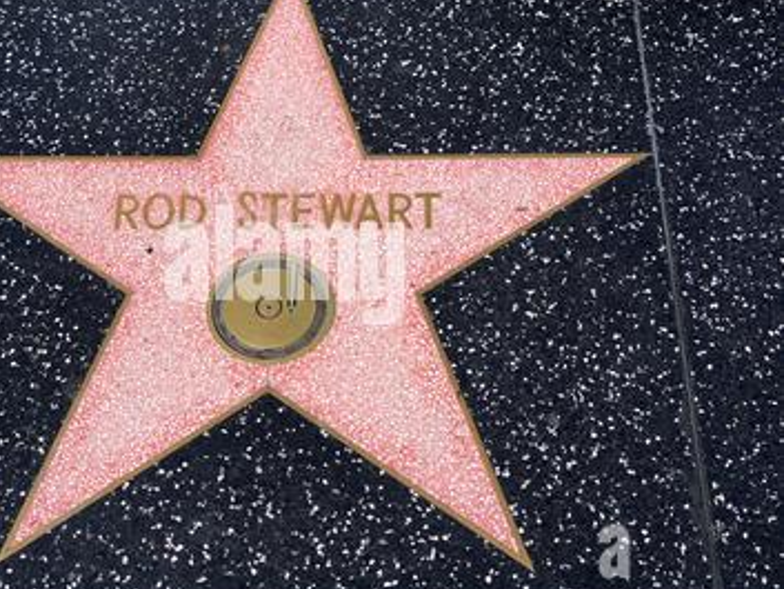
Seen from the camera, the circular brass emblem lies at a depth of 6 ft.
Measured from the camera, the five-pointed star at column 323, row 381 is 6 ft away.
